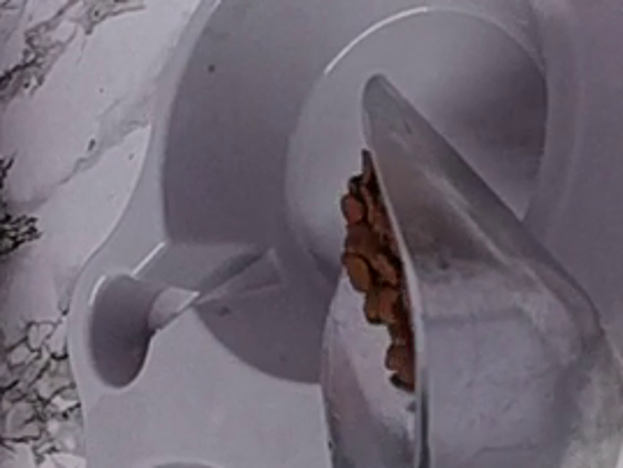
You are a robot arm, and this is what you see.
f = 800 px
Of the point at (258, 107) and the point at (33, 45), nearest the camera position is the point at (258, 107).
From the viewpoint of this photo, the point at (598, 297) is 16.4 centimeters away.
Of the point at (121, 128) and the point at (325, 256), the one farther from the camera is the point at (121, 128).
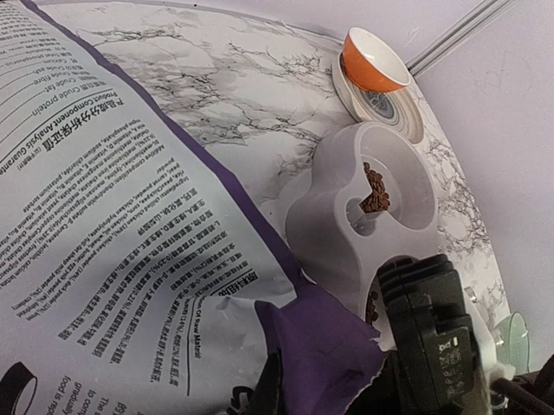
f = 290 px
Of the point at (514, 257) and the point at (439, 245), nearest the camera position is the point at (439, 245).
From the viewpoint of this photo, the point at (455, 98) is 56.5 centimeters away.
Of the point at (395, 175) and the point at (317, 186), the one farther from the camera is the point at (395, 175).
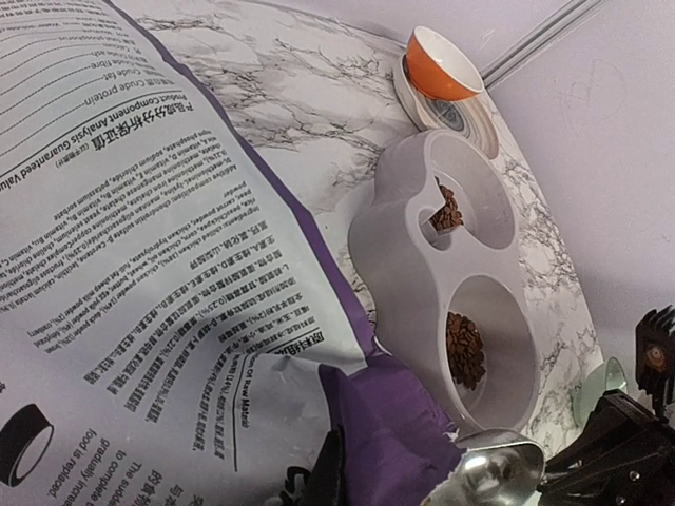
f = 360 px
Of the point at (179, 253) and the point at (542, 141), nearest the camera position is the point at (179, 253).
From the viewpoint of this photo, the point at (515, 20) is 50.5 centimeters away.
Of the point at (99, 217) and the point at (583, 148), the one farther from the camera is the point at (583, 148).
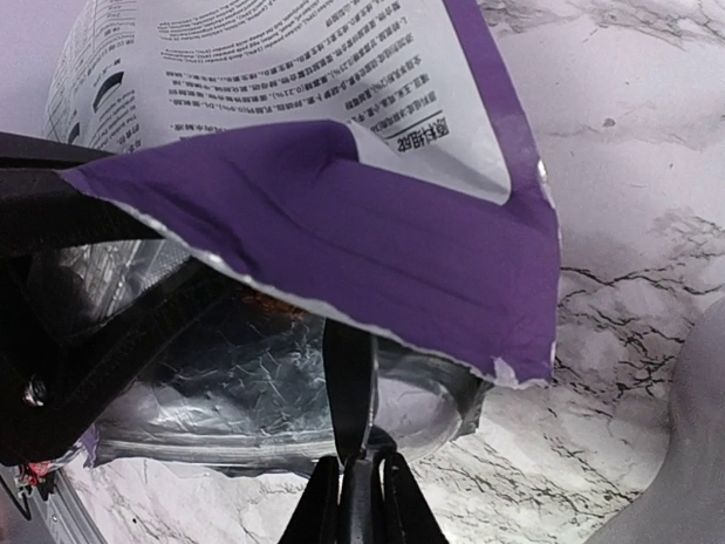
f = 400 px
Of the point at (81, 285) and the point at (197, 457), nearest the camera position is the point at (81, 285).
From the viewpoint of this photo, the point at (498, 371) is 6.4 centimeters away.
Of the point at (404, 403) and the point at (452, 449), the one farther from the camera is the point at (452, 449).
